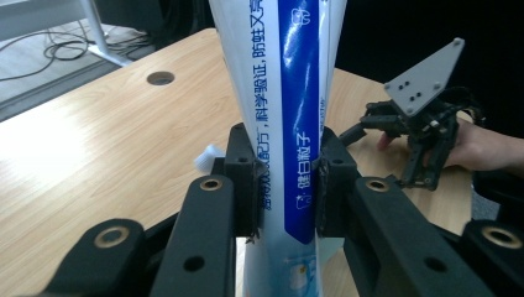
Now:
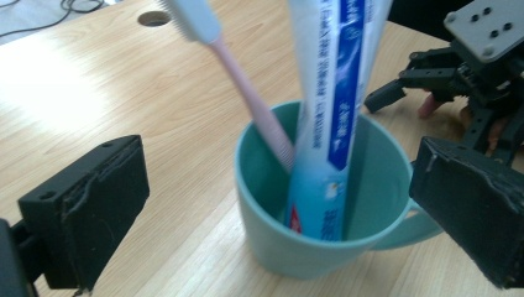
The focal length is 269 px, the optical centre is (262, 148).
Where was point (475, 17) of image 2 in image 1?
[400, 87]
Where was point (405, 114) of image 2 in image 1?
[368, 148]
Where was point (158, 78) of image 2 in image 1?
[172, 129]
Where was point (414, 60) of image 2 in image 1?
[370, 108]
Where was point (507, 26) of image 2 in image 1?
[418, 94]
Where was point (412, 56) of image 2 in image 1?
[368, 105]
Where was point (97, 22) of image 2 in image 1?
[113, 83]
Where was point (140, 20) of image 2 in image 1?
[149, 80]
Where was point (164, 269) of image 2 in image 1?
hidden
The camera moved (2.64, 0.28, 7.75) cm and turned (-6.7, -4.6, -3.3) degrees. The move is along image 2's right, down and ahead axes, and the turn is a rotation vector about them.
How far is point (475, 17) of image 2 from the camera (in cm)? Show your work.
In image 1: (400, 87)
Lens distortion: small
Without the rotation = (400, 87) rotated by (6.7, 4.6, 3.3) degrees = (438, 59)
Disparity in y = 59 - 17 = 42 px
Pixels from centre = 59 - 148 = -89 px
Depth = (focal length * move down - pixels from centre * move ahead) / disparity = (269 * 0.28 - (-89) * 7.75) / 42 = (75.32 - (-689.75)) / 42 = 765.07 / 42 = 18.2 cm
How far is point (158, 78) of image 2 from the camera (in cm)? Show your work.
In image 1: (172, 129)
Lens distortion: small
Without the rotation = (172, 129) rotated by (6.7, 4.6, 3.3) degrees = (196, 93)
Disparity in x = 196 - 158 = 38 px
Pixels from centre = 196 - 262 = -66 px
Depth = (focal length * move right - pixels from centre * move ahead) / disparity = (269 * 2.64 - (-66) * 7.75) / 38 = (710.16 - (-511.5)) / 38 = 1221.66 / 38 = 32.1 cm
